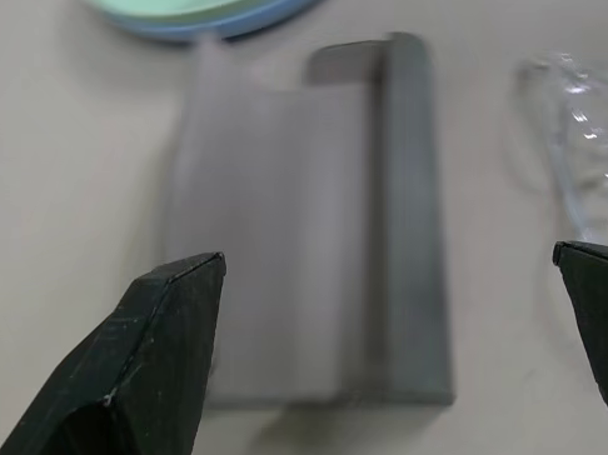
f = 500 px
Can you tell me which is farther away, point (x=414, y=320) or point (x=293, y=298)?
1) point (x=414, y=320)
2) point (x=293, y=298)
2
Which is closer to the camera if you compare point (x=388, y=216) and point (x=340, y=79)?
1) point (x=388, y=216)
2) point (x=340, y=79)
1
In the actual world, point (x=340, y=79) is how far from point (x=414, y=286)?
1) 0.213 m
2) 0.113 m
2
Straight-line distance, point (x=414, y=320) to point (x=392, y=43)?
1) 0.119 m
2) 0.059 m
1
